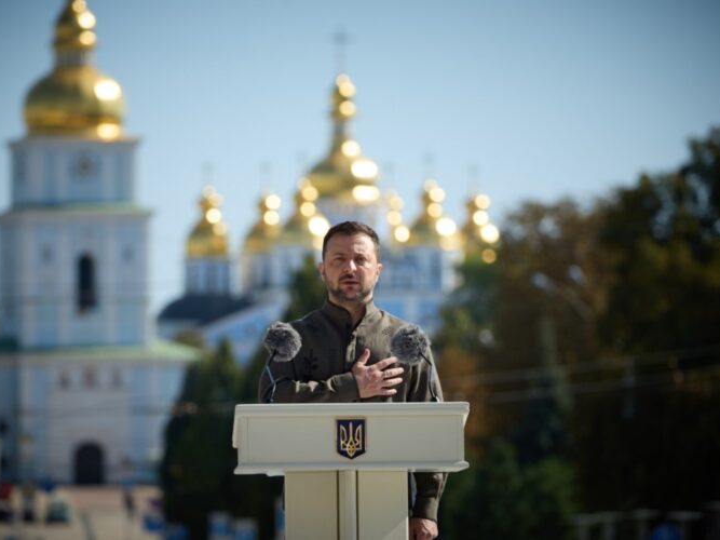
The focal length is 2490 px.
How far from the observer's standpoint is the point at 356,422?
7207 millimetres

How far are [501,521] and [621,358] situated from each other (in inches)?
226

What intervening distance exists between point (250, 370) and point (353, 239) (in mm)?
52279

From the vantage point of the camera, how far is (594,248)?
60300 mm

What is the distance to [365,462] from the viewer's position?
7207 millimetres

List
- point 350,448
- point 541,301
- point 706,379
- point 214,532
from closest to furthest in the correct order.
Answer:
point 350,448
point 706,379
point 214,532
point 541,301

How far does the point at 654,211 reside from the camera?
149 feet

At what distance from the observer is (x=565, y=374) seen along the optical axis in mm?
55603

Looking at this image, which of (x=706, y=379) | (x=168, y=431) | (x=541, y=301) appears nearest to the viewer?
(x=706, y=379)

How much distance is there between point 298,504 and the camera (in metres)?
7.46

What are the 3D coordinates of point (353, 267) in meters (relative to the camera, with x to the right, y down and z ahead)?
(-0.02, -0.01, 8.05)

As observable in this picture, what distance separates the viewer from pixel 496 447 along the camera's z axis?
43178 millimetres

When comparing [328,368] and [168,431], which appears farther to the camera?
[168,431]

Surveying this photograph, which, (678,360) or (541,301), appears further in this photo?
(541,301)

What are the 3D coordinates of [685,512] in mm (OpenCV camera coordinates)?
(5238, 3894, 40046)

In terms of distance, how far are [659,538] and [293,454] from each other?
28.4m

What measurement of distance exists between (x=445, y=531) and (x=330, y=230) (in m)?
34.4

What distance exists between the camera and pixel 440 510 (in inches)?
1691

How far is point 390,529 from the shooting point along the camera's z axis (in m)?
7.39

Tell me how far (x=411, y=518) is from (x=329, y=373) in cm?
55

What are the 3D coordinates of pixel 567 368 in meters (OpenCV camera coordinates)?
(4.59, 2.19, 55.23)

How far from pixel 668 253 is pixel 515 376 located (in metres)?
15.0

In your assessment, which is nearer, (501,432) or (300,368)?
(300,368)
